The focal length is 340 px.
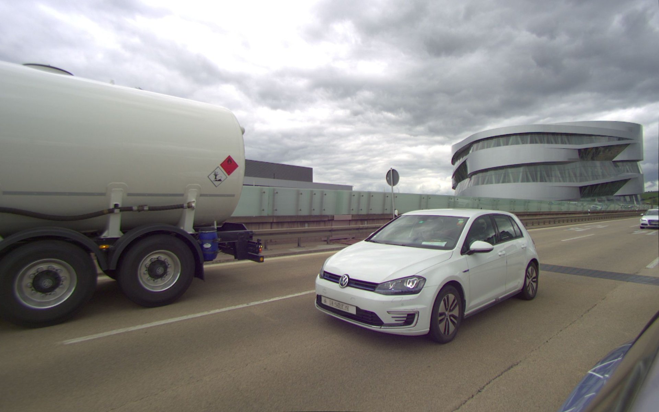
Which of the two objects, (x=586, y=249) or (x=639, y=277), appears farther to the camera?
(x=586, y=249)

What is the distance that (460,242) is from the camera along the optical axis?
14.3 feet

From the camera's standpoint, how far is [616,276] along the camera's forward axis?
715 cm

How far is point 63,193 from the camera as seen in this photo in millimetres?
4488

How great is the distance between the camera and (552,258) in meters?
9.47

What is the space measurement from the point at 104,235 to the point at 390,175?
11.8 meters

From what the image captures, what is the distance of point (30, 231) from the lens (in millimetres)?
4425

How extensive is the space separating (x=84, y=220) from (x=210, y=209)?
1.84 meters

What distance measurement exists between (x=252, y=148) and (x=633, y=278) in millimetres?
8063

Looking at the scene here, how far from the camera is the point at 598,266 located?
27.2 ft

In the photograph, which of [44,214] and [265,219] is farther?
[265,219]

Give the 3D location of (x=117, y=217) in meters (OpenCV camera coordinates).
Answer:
(-3.16, 0.22, 5.19)

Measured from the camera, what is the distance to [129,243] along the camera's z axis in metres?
4.82

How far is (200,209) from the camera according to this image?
5.95 meters

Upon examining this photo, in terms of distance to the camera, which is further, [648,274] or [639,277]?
[648,274]

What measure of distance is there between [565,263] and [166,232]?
944 centimetres

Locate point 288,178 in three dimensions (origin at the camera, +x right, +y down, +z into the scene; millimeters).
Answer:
(-8546, -5322, 79211)

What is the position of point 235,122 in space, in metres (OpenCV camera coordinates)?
(-1.62, -1.39, 6.16)

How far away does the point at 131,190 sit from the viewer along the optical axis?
5004mm

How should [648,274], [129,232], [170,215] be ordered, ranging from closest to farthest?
1. [129,232]
2. [170,215]
3. [648,274]

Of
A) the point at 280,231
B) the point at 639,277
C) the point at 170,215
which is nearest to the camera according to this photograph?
the point at 170,215

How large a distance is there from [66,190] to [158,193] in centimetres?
114

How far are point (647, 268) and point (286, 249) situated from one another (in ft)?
30.2
